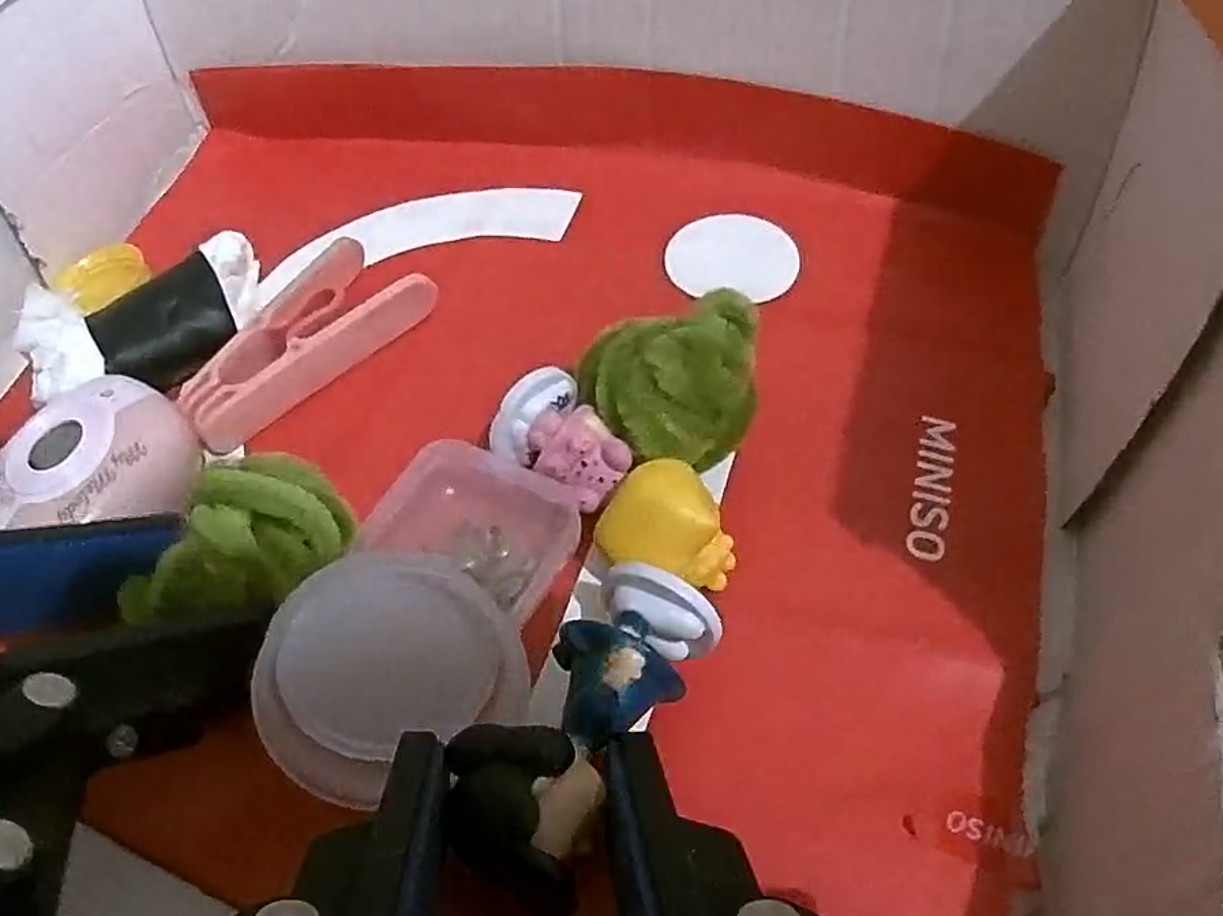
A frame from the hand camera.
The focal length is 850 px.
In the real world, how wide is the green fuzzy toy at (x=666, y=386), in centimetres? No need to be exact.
3 cm
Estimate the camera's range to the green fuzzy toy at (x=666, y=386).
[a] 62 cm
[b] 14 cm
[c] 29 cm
b
